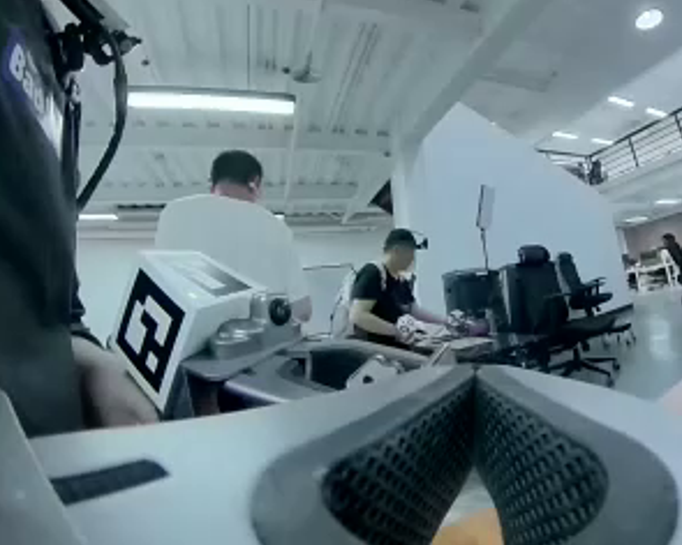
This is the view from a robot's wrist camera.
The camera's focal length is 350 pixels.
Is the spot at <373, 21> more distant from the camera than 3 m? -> no
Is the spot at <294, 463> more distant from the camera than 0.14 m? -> no
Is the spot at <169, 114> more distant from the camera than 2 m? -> yes
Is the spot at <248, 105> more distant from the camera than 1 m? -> yes
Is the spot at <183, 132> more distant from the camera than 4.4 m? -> no
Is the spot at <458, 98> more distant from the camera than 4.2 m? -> no
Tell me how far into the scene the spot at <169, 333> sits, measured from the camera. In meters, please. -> 0.20
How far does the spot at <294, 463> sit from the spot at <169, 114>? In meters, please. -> 3.76
